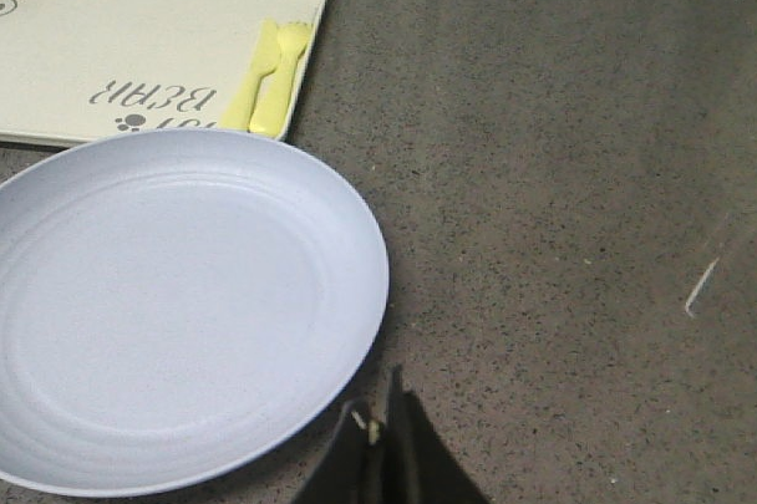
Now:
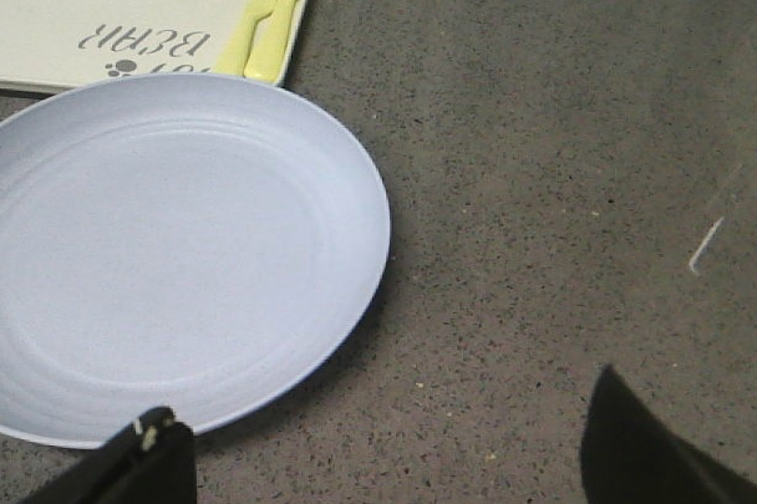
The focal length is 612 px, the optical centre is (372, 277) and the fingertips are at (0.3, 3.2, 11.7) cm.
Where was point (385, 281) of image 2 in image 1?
[384, 329]
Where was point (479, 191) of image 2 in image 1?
[475, 239]
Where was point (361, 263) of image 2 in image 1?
[360, 311]
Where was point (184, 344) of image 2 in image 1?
[187, 391]
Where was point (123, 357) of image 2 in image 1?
[127, 405]
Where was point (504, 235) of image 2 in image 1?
[499, 283]
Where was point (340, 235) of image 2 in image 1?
[340, 283]
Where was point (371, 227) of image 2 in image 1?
[370, 275]
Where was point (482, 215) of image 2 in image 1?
[477, 263]
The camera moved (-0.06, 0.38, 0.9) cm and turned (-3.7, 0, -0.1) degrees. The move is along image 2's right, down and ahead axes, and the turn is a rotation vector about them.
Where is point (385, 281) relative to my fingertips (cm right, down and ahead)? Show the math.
Match in image 1: (384, 329)
Lens distortion: small
Corrected for the turn = (384, 329) rotated by (3.7, 0, 0.1) degrees = (384, 289)
Disparity in y = 289 - 281 = 8 px, too small to triangulate
Estimated depth ≈ 31.5 cm
Right of the camera = (x - centre x) * depth / focal length = (385 - 372) * 31.5 / 612 = 0.7 cm
Down from the camera = (y - centre y) * depth / focal length = (281 - 277) * 31.5 / 612 = 0.2 cm
Offset = (right, down, depth) - fingertips = (0.7, 0.2, 31.5) - (0.3, 3.2, 11.7) = (0.4, -3.0, 19.8) cm
If I closed now, would that point be between the fingertips? no
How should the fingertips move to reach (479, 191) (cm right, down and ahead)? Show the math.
Match in image 1: (475, 239)
Lens distortion: small
Corrected for the turn = (475, 239) rotated by (3.7, 0, 0.1) degrees = (476, 199)
Disparity in y = 199 - 191 = 8 px, too small to triangulate
Estimated depth ≈ 35.2 cm
Right of the camera = (x - centre x) * depth / focal length = (479 - 372) * 35.2 / 612 = 6.2 cm
Down from the camera = (y - centre y) * depth / focal length = (191 - 277) * 35.2 / 612 = -4.9 cm
Offset = (right, down, depth) - fingertips = (6.2, -4.9, 35.2) - (0.3, 3.2, 11.7) = (5.9, -8.1, 23.5) cm
If I closed now, would that point be between the fingertips? no
